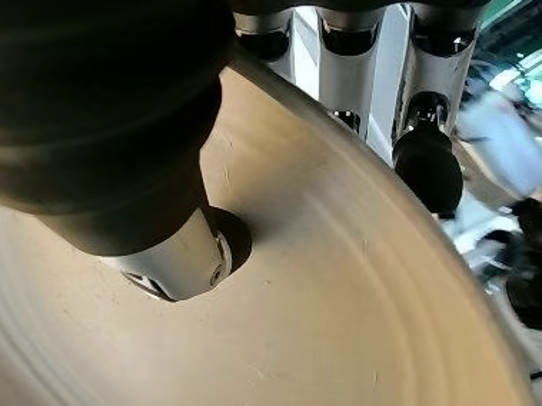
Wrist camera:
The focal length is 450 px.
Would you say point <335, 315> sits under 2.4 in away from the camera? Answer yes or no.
No.
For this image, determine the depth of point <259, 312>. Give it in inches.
5.7 in.
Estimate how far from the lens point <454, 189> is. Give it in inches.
5.7 in.
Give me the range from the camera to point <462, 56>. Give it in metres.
0.130 m.
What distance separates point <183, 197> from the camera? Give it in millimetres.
83 mm.
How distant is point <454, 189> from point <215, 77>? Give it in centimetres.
9.9 cm.
